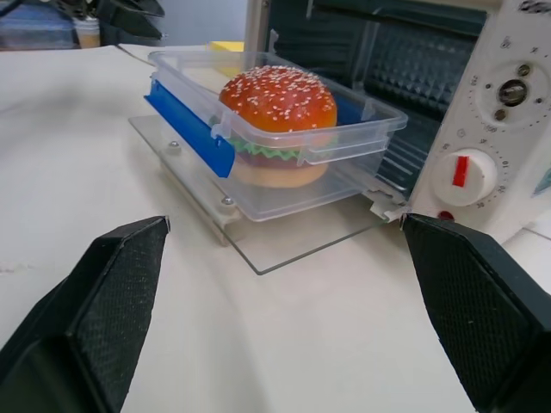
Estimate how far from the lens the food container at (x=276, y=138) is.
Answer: It's 196 mm away.
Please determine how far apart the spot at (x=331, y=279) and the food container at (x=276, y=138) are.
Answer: Estimated: 109 mm.
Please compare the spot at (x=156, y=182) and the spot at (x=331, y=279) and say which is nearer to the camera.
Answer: The spot at (x=331, y=279) is in front.
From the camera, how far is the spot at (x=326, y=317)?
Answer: The depth is 214 mm.
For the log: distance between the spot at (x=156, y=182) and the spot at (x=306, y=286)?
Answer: roughly 177 mm
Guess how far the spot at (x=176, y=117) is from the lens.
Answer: Depth: 264 mm.
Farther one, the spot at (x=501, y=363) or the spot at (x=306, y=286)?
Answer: That's the spot at (x=306, y=286).
